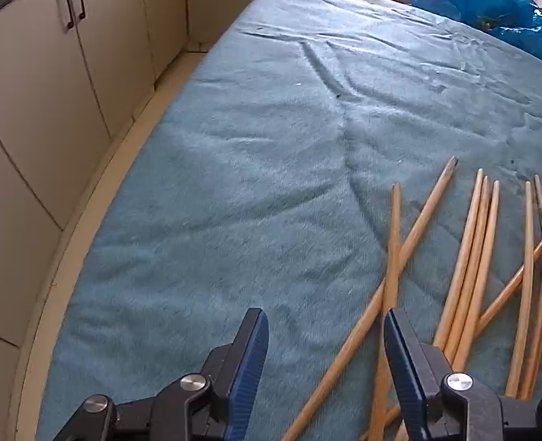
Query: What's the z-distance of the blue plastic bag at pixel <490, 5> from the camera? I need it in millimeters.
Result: 575
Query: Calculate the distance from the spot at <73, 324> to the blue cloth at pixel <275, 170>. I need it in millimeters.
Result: 161
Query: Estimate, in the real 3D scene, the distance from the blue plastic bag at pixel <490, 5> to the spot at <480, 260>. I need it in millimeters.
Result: 785
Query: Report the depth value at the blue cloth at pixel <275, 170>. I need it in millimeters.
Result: 226
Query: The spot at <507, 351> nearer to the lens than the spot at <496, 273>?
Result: yes
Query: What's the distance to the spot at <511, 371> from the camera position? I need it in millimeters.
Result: 146
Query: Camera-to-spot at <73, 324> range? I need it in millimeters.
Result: 161
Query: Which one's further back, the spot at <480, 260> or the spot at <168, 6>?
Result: spot at <168, 6>
